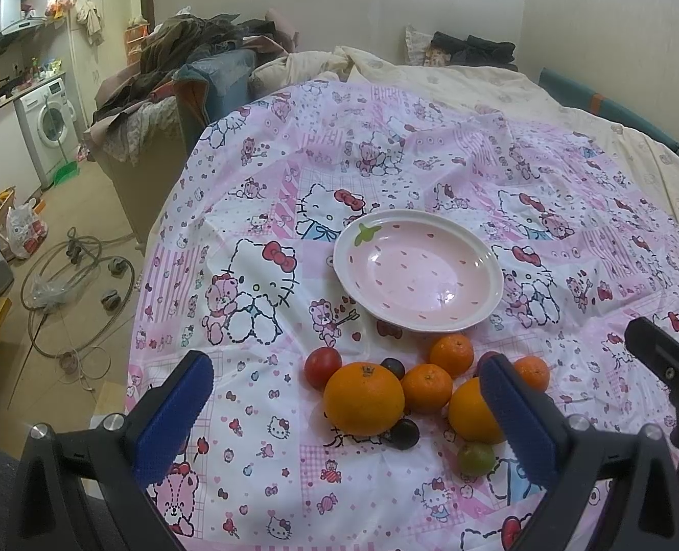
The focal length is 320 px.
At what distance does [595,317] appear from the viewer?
1.050ft

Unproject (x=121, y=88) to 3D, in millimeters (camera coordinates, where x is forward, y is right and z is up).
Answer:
(642, -656, 548)

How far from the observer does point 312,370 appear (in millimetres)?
252

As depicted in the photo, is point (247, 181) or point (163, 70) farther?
point (163, 70)

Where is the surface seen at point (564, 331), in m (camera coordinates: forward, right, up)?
(0.302, 0.268, -0.070)

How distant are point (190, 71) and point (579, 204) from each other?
2.282ft

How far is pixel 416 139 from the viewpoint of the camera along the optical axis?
1.869ft

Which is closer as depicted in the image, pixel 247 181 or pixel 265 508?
pixel 265 508

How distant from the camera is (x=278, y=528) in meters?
0.16

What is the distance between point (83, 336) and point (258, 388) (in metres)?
1.00

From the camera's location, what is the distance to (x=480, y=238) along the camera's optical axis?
413 mm

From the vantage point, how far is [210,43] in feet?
2.14

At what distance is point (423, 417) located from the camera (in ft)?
0.79

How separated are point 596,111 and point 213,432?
1574mm

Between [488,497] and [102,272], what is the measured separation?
1.36 metres

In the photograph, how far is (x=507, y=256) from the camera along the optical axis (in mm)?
383

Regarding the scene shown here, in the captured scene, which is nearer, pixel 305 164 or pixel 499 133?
pixel 305 164
